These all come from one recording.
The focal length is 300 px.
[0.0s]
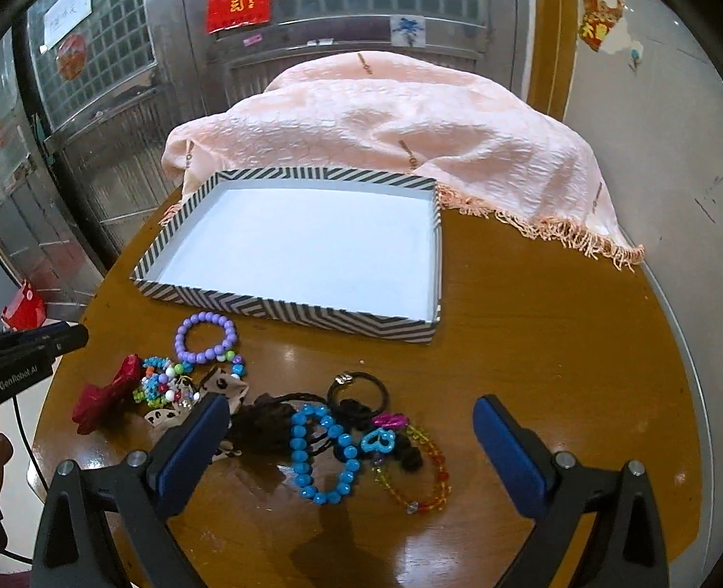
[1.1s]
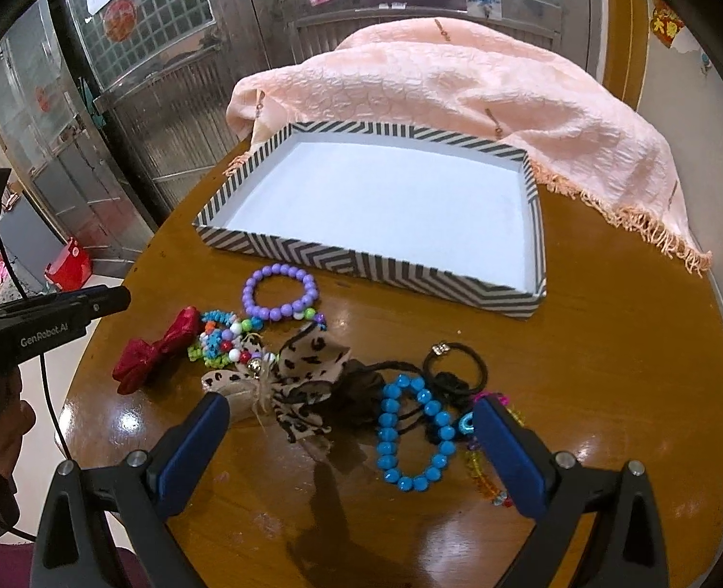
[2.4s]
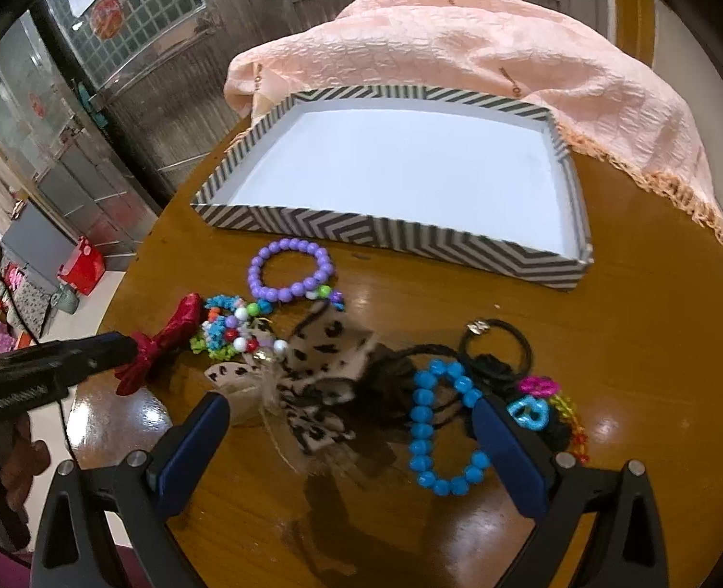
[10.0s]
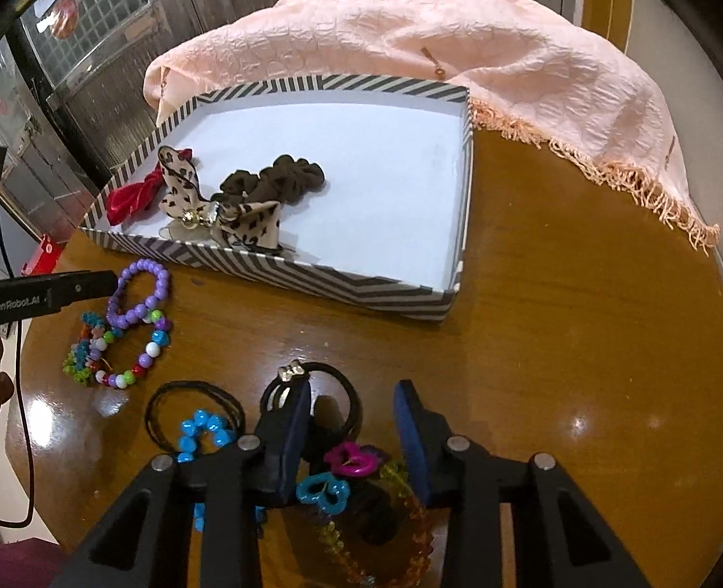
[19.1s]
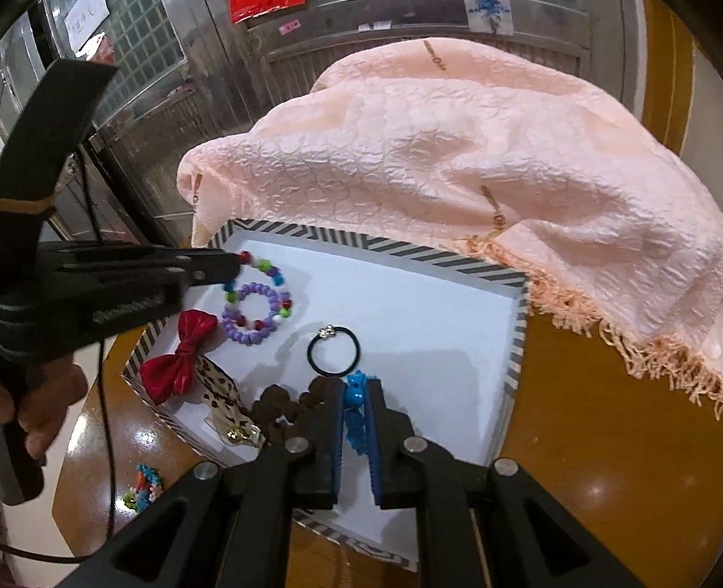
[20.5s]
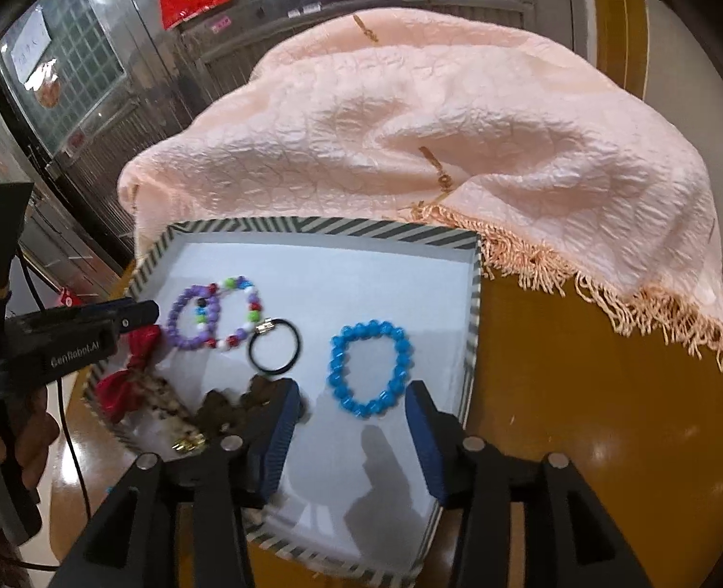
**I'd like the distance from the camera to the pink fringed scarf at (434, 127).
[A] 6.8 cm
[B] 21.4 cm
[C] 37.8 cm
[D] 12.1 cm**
B

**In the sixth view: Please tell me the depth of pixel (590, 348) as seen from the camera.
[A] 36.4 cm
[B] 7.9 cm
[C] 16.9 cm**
C

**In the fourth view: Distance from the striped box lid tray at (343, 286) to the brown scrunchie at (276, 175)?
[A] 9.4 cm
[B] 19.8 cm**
A

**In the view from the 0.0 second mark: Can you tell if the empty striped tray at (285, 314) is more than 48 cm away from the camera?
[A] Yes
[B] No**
B

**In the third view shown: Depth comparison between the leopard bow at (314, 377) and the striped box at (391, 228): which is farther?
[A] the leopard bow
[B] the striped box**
B

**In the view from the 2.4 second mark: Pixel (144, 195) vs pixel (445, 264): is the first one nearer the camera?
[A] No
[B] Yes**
A

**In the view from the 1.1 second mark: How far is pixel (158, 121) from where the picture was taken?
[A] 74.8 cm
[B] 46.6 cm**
A

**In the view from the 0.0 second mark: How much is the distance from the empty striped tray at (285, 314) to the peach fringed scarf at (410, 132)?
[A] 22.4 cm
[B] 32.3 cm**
B

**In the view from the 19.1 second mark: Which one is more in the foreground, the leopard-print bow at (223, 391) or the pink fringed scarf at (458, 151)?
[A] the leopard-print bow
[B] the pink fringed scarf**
A

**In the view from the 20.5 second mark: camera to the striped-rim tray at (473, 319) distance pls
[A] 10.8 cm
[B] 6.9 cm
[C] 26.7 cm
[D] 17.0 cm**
D

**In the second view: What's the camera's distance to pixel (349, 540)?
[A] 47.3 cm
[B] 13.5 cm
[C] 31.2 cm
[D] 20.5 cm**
B

